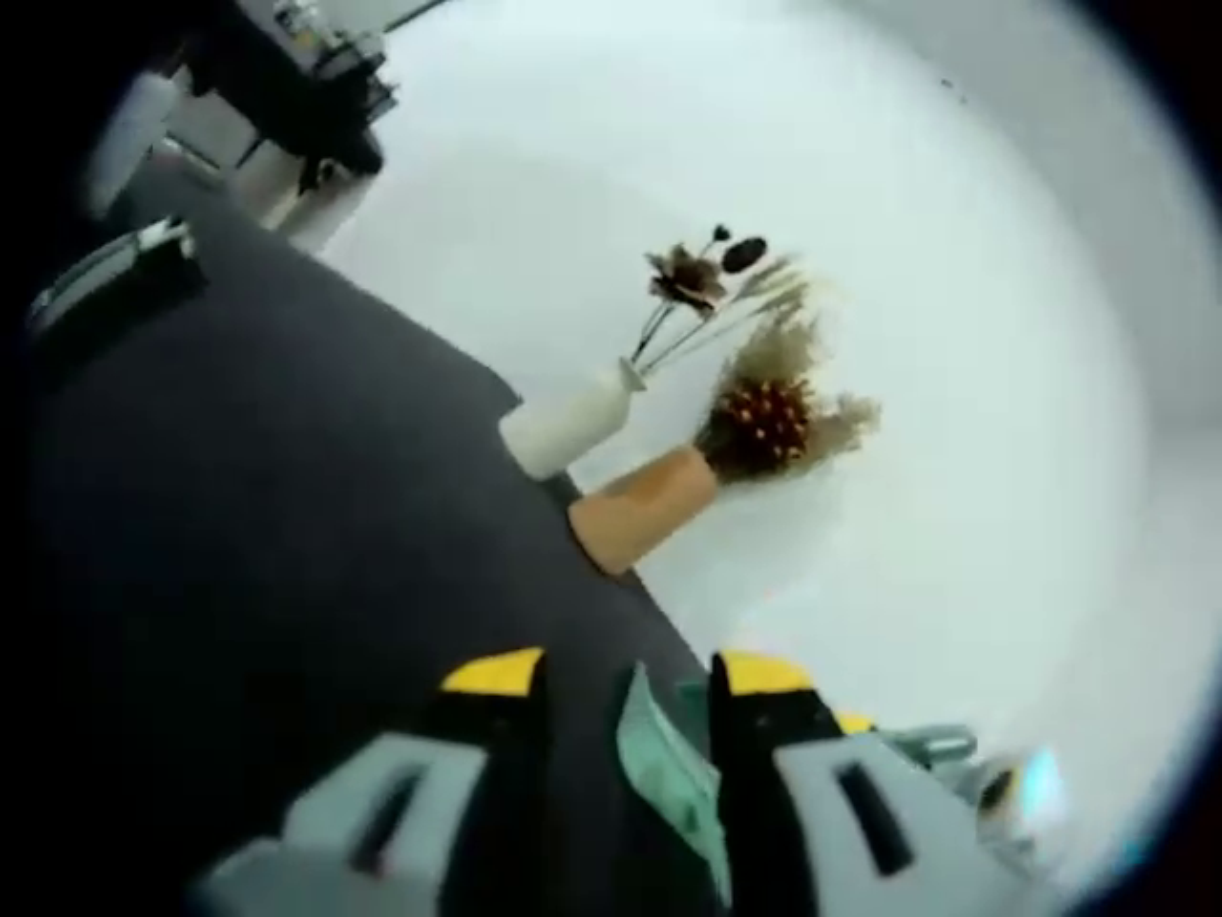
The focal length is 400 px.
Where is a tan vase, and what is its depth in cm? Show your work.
Position in the image: (621, 520)
Opposite edges: (627, 475), (665, 539)
Apparent size = sqrt((665 - 627)**2 + (539 - 475)**2) = 74 px
True size ~ 7.2 cm
Distance from the camera = focal length * true size / apparent size = 400 * 7.2 / 74 = 38.9 cm
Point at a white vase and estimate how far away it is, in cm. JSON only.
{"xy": [548, 434], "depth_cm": 36.0}
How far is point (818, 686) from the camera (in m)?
0.500
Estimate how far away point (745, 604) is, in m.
0.513
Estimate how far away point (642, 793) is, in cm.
15.5
